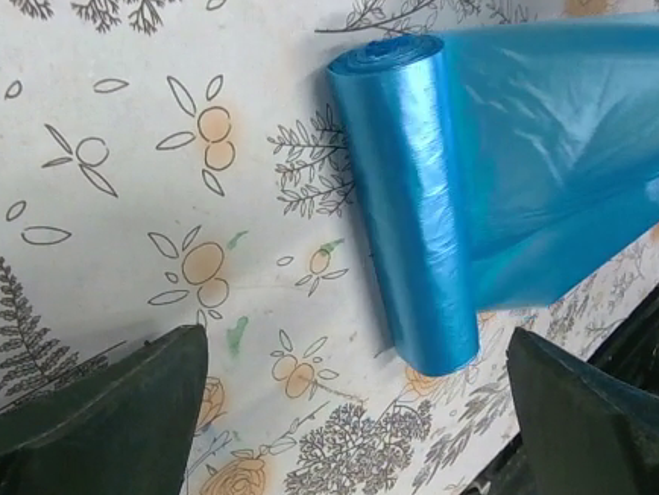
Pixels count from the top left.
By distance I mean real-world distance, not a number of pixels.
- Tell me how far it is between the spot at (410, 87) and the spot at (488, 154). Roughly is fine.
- 4cm
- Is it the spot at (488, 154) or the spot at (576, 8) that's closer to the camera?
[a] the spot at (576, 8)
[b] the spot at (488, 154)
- [b] the spot at (488, 154)
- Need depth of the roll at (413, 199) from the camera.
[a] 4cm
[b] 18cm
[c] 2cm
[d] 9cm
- [b] 18cm
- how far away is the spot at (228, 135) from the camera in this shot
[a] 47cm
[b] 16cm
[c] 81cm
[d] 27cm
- [b] 16cm
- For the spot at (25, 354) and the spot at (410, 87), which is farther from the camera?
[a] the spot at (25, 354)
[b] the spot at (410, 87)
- [b] the spot at (410, 87)
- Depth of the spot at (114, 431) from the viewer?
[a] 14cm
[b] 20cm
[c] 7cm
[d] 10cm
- [d] 10cm
